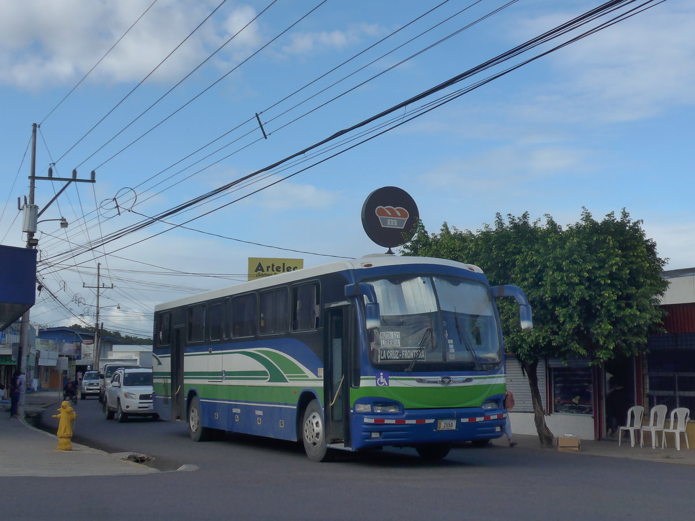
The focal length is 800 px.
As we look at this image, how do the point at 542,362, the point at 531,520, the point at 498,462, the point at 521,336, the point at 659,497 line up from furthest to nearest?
the point at 542,362 > the point at 521,336 > the point at 498,462 > the point at 659,497 > the point at 531,520

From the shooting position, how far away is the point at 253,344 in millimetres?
16359

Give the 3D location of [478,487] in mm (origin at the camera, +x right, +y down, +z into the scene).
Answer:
(1754, 3032, 10734)

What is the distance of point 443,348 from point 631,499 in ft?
12.5

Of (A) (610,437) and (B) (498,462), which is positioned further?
(A) (610,437)

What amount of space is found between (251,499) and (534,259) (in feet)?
34.8

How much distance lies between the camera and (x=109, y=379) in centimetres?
4059

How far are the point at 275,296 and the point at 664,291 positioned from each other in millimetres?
9763

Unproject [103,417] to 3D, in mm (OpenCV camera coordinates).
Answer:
(-9304, 6007, 30672)

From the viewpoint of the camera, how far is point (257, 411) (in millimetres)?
16219

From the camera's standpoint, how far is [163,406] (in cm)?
2136

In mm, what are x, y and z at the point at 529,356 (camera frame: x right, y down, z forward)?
(4349, 2303, 19172)

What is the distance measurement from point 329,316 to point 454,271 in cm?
227

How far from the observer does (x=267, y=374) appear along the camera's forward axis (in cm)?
1573

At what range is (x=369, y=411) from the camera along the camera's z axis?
1251 centimetres

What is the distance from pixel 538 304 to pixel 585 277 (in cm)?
129

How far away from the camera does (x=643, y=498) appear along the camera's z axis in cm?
1010

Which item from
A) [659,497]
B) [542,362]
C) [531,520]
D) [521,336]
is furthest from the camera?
[542,362]

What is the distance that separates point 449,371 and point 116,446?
934 centimetres

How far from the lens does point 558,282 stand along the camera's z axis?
17.9 meters

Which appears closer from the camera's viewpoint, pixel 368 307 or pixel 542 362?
pixel 368 307

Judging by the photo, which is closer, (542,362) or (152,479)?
(152,479)

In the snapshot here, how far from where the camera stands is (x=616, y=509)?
915cm
